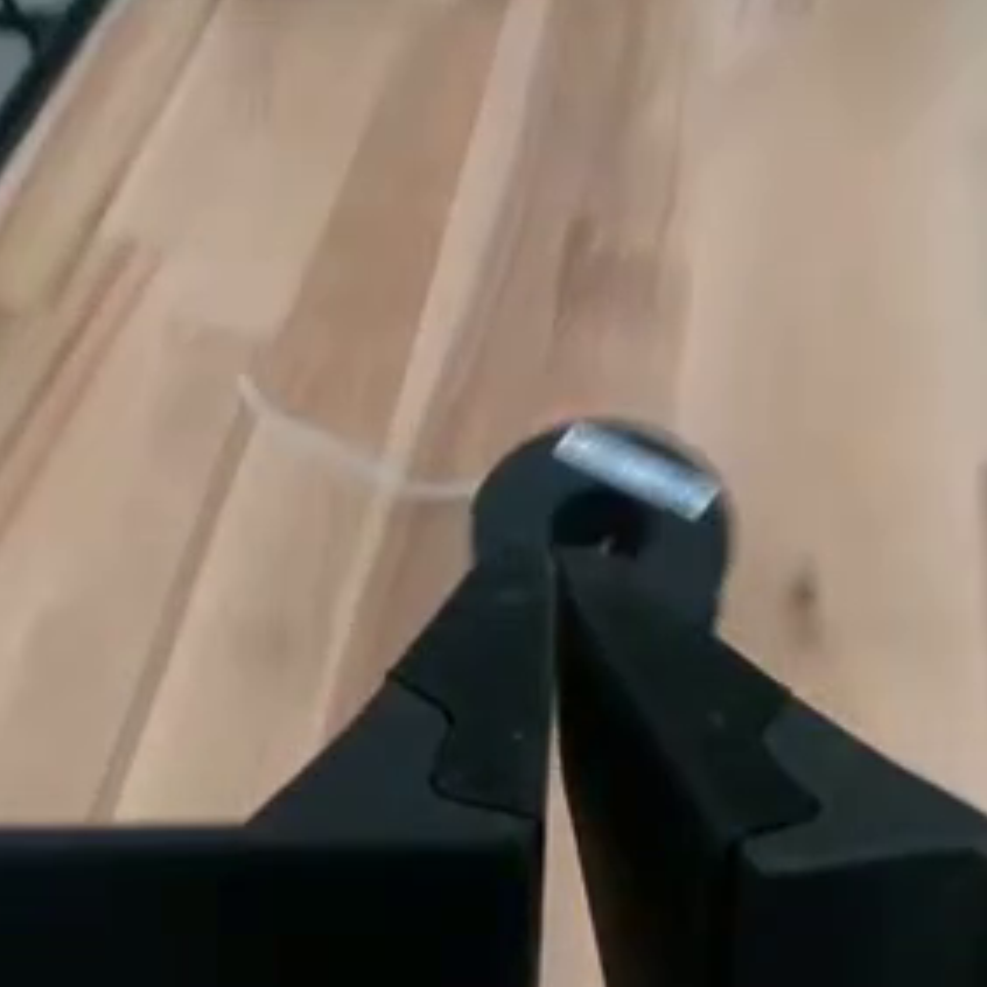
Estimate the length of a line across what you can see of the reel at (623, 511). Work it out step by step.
Actual span: about 6.4 cm
Edges: (493, 471), (731, 545)
Apparent span = sqrt((731 - 493)^2 + (545 - 471)^2) = 249 px
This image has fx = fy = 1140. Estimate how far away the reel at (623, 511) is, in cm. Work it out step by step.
Distance = focal length * actual span / apparent span = 1140 * 6.4 / 249 = 29.3 cm
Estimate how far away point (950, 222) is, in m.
0.391
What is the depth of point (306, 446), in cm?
35.7
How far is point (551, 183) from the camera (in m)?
0.420
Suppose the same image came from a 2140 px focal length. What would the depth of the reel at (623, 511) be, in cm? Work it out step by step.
Distance = focal length * actual span / apparent span = 2140 * 6.4 / 249 = 55.0 cm
